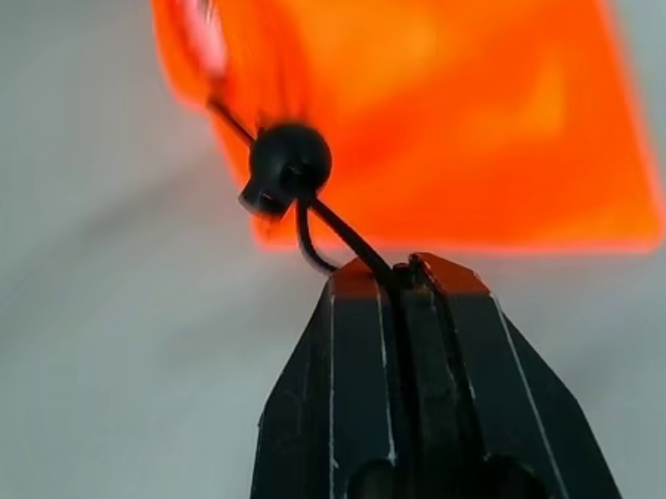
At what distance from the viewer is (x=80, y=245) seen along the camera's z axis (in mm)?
194

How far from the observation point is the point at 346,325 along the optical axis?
0.071 meters

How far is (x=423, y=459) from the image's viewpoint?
0.061 meters

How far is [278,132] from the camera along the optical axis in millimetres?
105

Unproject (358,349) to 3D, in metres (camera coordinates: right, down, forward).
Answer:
(0.003, 0.011, 0.068)

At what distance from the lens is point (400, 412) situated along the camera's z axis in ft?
0.212

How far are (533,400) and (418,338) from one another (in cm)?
1.5

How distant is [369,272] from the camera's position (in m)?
0.084

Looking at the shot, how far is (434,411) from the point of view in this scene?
6.3 centimetres

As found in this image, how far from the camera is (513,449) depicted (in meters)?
0.059

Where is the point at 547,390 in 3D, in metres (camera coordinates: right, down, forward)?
(0.024, 0.016, 0.065)
